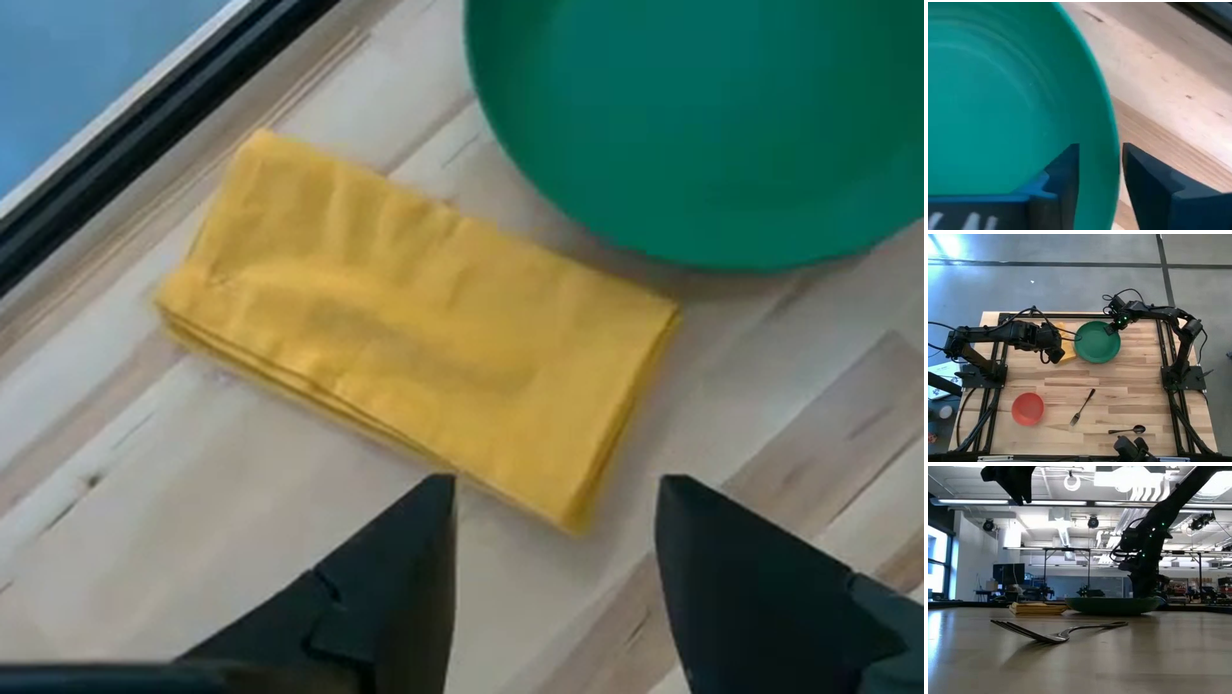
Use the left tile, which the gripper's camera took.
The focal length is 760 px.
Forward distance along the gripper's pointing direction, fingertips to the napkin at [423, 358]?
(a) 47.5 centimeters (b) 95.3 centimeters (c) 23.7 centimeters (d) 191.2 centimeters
c
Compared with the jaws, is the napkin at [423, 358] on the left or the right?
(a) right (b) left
b
